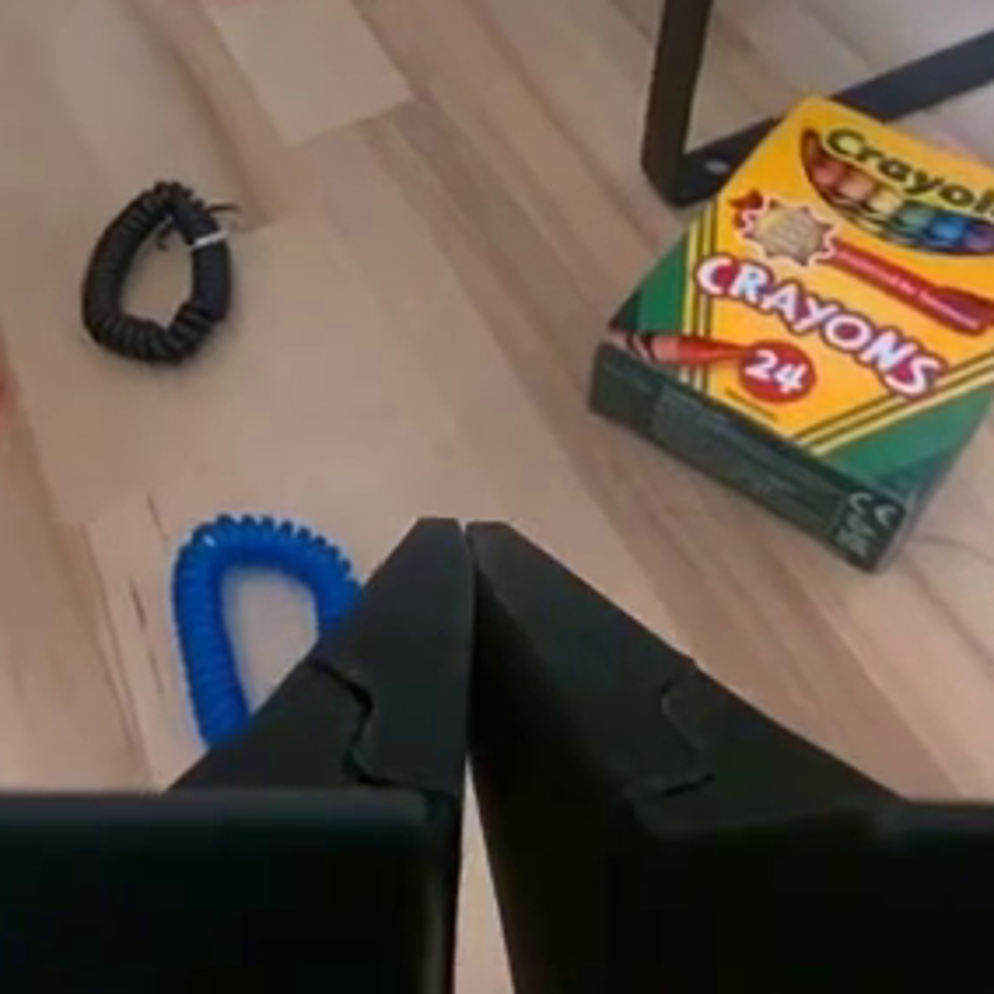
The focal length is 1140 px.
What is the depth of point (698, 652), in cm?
23.0
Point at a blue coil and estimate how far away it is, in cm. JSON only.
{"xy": [278, 544], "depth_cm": 24.6}
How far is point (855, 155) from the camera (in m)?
0.27
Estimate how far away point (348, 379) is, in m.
0.28
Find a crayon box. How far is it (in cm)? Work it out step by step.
Location: (820, 330)
Opposite edges: (691, 221), (993, 399)
Span in pixels = sqrt((993 - 691)**2 + (399 - 221)**2) = 351 px
Physical span ~ 7.3 cm
Depth = focal length * physical span / span in pixels = 1140 * 7.3 / 351 = 23.7 cm
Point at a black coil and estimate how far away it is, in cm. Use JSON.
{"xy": [127, 334], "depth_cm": 28.5}
